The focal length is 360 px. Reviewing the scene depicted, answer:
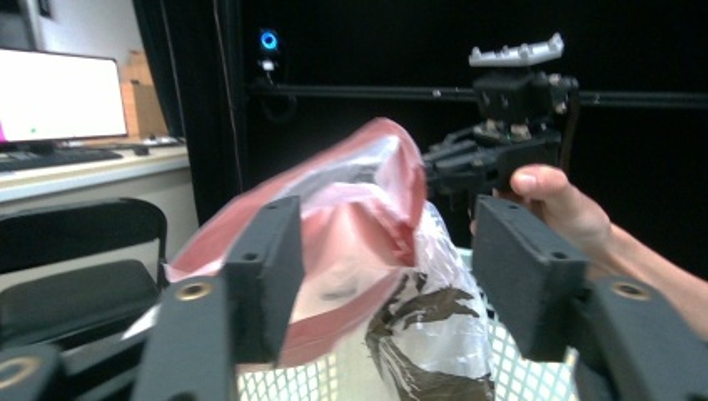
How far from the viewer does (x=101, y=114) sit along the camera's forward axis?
1.607 metres

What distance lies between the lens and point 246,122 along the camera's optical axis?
157.1 cm

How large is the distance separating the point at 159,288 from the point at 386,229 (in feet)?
4.049

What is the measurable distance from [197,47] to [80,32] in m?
3.265

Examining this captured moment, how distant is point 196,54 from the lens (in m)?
1.343

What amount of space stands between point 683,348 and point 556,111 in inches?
9.10

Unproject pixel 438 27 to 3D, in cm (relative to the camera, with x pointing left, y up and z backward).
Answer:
(-29.3, 59.1, -123.5)

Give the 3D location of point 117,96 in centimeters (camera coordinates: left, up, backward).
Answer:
(108.7, 47.9, -165.7)

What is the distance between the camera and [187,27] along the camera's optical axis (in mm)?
1297

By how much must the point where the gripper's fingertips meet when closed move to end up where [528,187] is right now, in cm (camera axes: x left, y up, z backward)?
(-10.2, 1.4, -12.0)

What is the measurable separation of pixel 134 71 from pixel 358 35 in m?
3.600

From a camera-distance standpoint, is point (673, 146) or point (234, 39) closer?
point (673, 146)

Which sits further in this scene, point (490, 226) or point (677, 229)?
point (677, 229)

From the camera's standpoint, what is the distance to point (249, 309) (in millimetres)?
74

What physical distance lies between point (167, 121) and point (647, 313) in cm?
233.4

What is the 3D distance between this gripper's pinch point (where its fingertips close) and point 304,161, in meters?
1.504

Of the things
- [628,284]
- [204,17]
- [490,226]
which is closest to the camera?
[628,284]

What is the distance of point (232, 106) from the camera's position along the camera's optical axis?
1.490 metres

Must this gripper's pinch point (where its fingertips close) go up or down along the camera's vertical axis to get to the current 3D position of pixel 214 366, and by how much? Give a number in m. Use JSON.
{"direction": "down", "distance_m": 0.017}

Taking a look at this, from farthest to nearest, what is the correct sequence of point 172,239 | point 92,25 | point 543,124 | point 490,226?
point 92,25, point 172,239, point 543,124, point 490,226

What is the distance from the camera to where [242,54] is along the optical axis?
4.871ft

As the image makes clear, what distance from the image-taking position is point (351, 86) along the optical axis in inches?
56.07

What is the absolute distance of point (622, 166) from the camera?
1.111 metres

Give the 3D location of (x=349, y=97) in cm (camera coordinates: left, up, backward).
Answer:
(1.2, 40.3, -142.7)

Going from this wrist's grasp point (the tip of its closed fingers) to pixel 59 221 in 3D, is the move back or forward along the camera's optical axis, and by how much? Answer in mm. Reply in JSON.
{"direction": "forward", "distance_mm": 753}

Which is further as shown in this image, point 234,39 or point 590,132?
point 234,39

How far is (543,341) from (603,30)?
1298 mm
